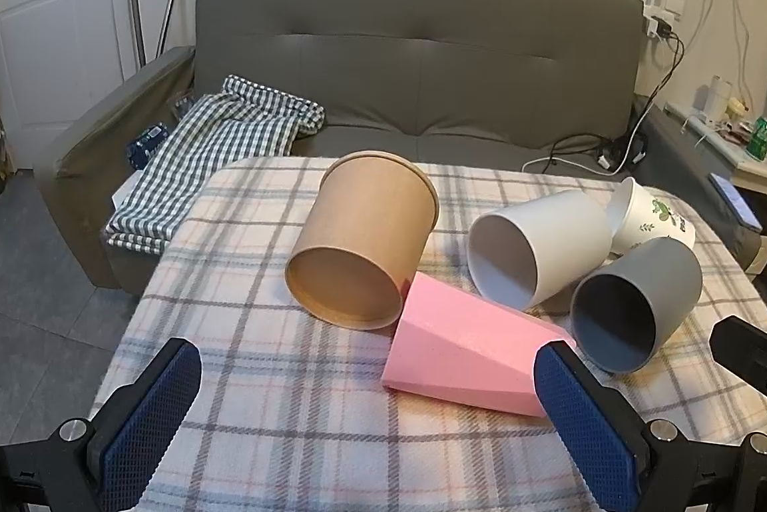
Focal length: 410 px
Is the brown paper cup at pixel 356,253 less wide than 4 centimetres?
=> no
Okay, so there's the checked cloth at pixel 305,485. Is the grey cup at pixel 626,307 closer to the camera than that, or farther?
=> farther
To get the brown paper cup at pixel 356,253 over to the white cup at pixel 512,259, would it have to go right or left in the image?
=> right
I need the grey cup at pixel 626,307 at the checked cloth at pixel 305,485. Do I move it left or right in the picture?
=> left
The white cup at pixel 512,259 won't move. To reach it, does the checked cloth at pixel 305,485 go up or down in the image?
=> up
On screen, is the checked cloth at pixel 305,485 positioned down or up compared with the brown paper cup at pixel 356,253?
=> down
With respect to the image's vertical axis, is the checked cloth at pixel 305,485 displaced down or up from the grey cup at pixel 626,307?
=> down
